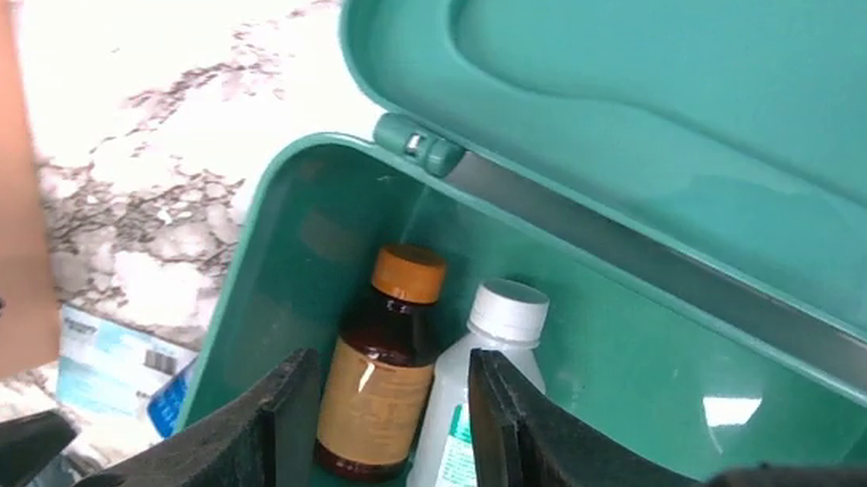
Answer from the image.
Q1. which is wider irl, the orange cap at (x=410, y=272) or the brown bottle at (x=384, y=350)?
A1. the brown bottle

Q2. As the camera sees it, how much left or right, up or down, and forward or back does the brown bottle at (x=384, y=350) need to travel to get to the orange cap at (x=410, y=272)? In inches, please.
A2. 0.4 in to the right; 1.2 in up; 0.1 in back

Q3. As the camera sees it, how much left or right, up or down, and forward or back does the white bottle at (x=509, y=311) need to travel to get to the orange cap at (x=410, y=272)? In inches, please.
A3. 1.5 in to the left; 0.6 in up; 0.4 in forward

